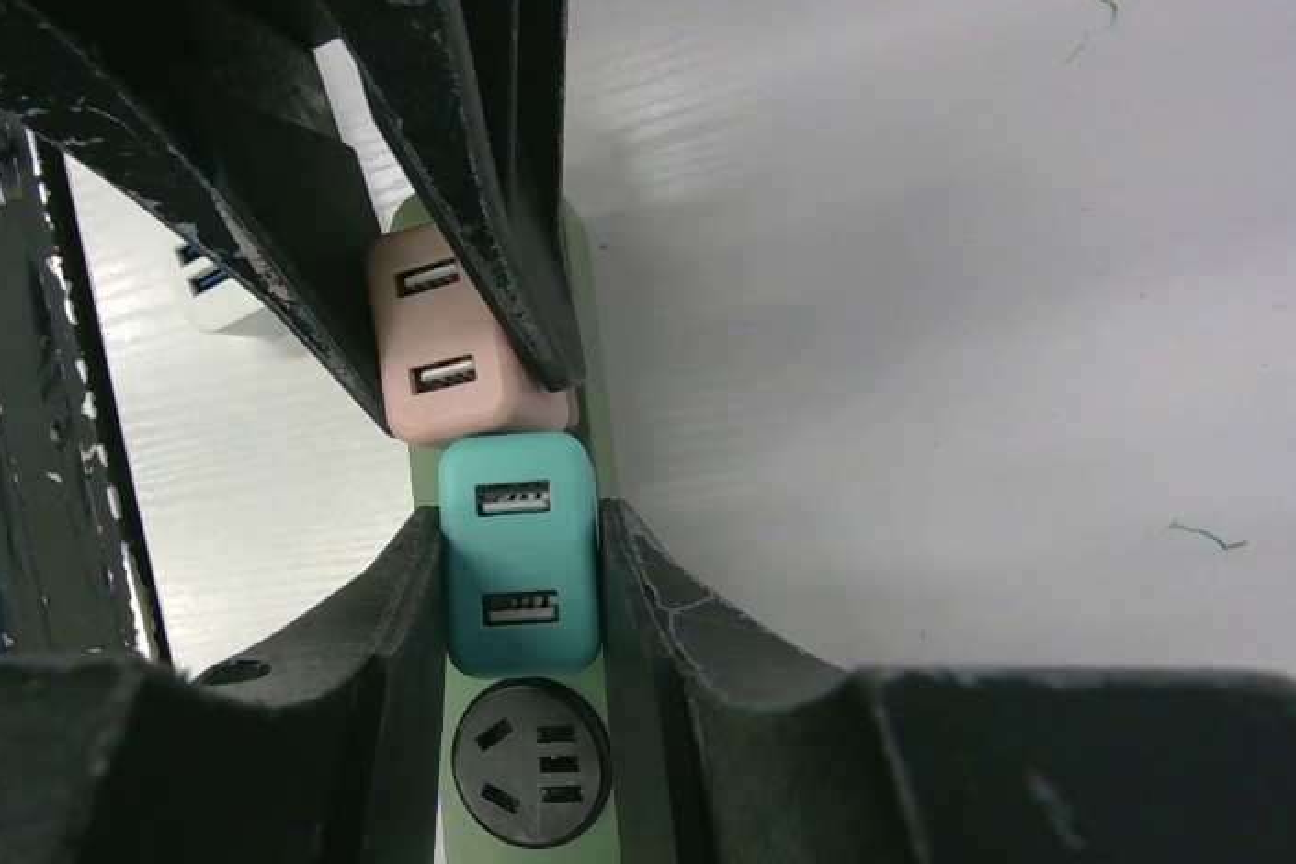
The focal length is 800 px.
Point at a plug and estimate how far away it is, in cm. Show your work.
Location: (517, 478)
Endpoints: (514, 433), (528, 674)
Span in pixels = √((528 − 514)² + (674 − 433)²) = 241 px
Physical span ≈ 3.9 cm
Distance from the camera = focal length × physical span / span in pixels = 800 × 3.9 / 241 = 12.9 cm
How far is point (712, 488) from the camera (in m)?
0.226
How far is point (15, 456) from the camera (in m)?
0.277
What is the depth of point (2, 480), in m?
0.280
